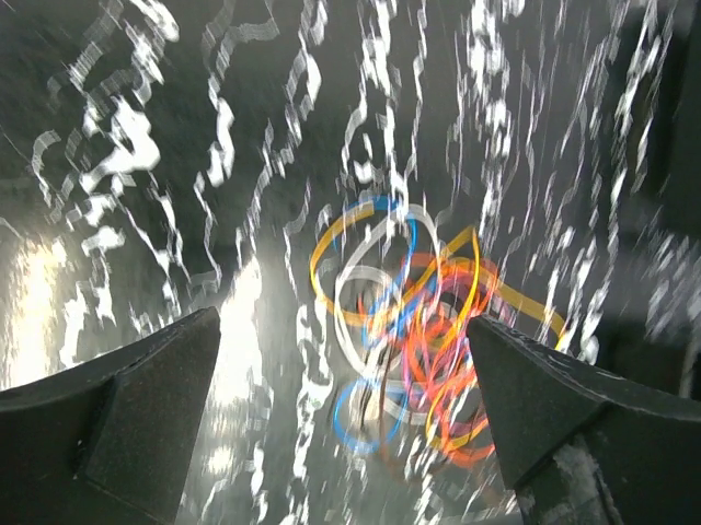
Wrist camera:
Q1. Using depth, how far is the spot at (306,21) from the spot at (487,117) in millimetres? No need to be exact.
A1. 180 millimetres

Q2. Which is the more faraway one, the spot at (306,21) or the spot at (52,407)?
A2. The spot at (306,21)

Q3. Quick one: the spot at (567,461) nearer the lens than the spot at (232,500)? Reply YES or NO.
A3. YES

